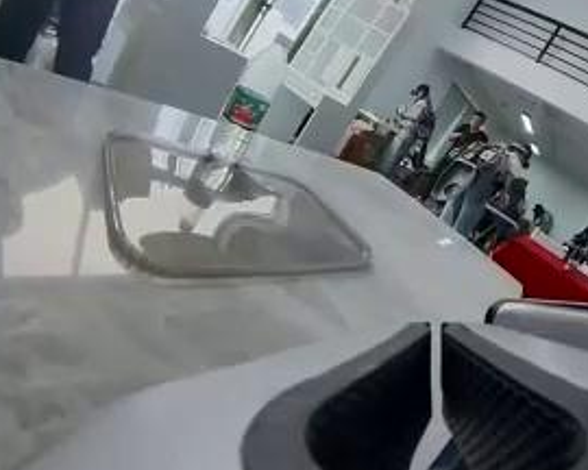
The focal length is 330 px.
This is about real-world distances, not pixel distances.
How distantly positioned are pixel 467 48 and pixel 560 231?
369.3 centimetres

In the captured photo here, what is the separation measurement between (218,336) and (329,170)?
0.619 m

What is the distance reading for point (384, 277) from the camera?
50.6 cm

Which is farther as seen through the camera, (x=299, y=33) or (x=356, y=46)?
(x=299, y=33)

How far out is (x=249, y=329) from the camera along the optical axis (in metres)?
0.315

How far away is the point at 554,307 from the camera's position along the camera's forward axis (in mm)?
116

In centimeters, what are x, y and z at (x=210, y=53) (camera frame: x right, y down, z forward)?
(-52.6, -96.6, 173.7)

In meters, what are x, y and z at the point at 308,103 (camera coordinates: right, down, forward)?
(0.079, -1.199, 2.934)

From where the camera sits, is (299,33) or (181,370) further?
(299,33)

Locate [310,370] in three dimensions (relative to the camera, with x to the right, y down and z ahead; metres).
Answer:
(0.003, 0.036, 0.089)

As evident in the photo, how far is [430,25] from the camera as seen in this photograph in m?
3.824

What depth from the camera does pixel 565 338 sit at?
0.107 m

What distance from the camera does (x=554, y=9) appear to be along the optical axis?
295.0 cm

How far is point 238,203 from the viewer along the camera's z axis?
1.589ft

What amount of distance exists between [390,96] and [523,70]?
2.068 m

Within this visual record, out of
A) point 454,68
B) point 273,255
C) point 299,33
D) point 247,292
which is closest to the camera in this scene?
point 247,292

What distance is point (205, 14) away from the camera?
1.556 meters

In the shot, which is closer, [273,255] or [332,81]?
[273,255]

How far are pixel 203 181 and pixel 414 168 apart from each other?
176.32 inches

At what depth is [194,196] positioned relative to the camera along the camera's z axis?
1.453 feet

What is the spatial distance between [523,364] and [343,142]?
391.2 cm

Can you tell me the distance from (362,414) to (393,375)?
0.61 inches

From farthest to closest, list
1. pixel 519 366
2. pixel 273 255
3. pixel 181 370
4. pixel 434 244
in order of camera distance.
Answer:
pixel 434 244 → pixel 273 255 → pixel 181 370 → pixel 519 366
